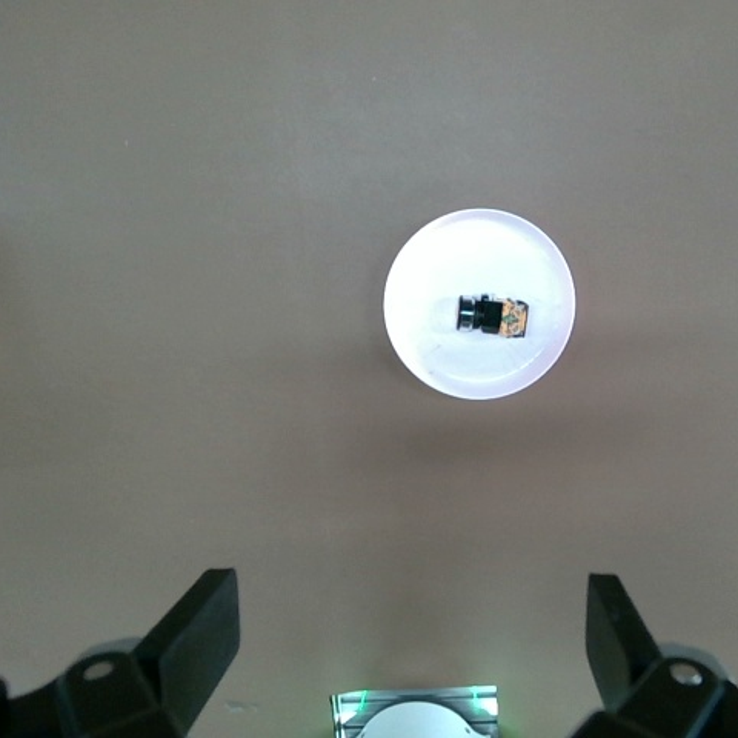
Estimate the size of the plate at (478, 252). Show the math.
Actual size ≈ 18.5 cm
Opposite edges: (383, 304), (574, 304)
Apparent size = 574 - 383 = 191 px
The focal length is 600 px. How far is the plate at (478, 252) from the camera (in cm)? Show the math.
Depth = focal length × actual size / apparent size = 600 × 18.5 / 191 = 58.1 cm
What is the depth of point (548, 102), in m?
0.551
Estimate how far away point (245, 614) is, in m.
0.670
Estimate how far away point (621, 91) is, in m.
0.549
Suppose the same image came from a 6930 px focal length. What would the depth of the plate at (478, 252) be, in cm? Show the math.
Depth = focal length × actual size / apparent size = 6930 × 18.5 / 191 = 671.2 cm
